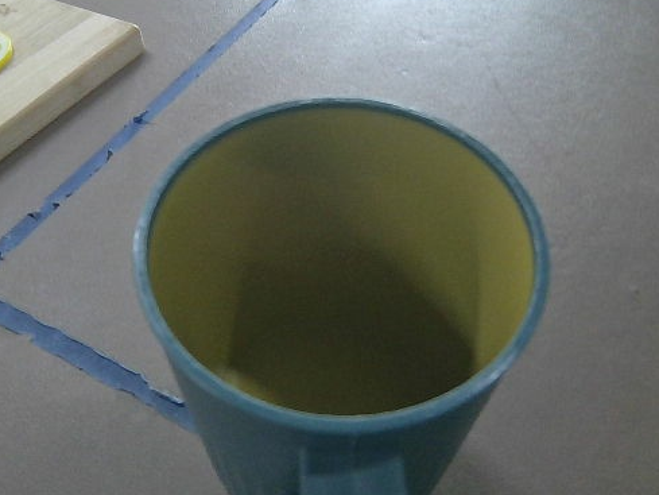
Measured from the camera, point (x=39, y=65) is 34.3 centimeters away.
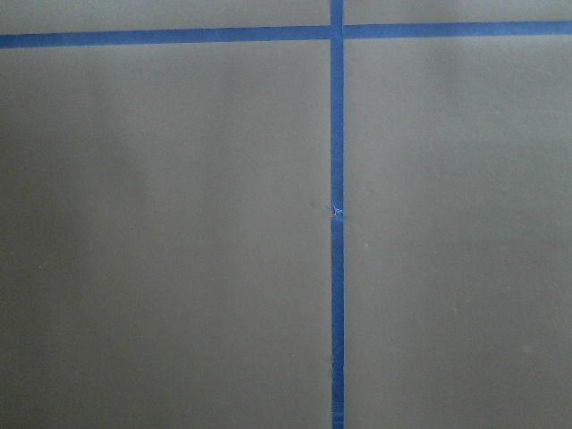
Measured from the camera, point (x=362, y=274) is 32.6 centimeters away.
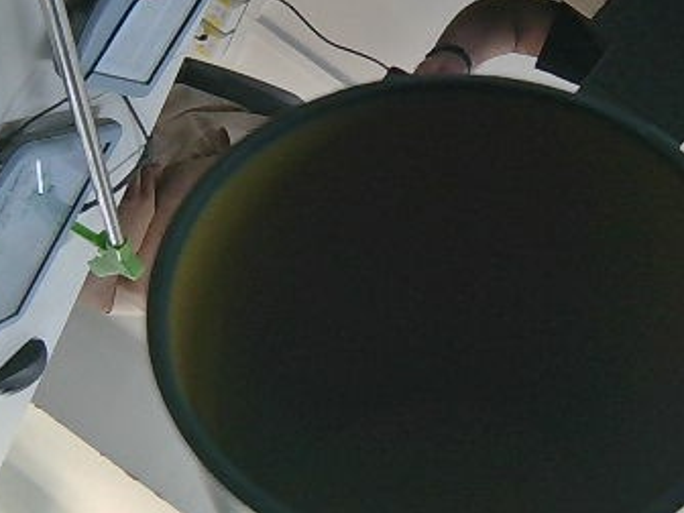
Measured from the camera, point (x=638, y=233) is 13.6 centimeters away.
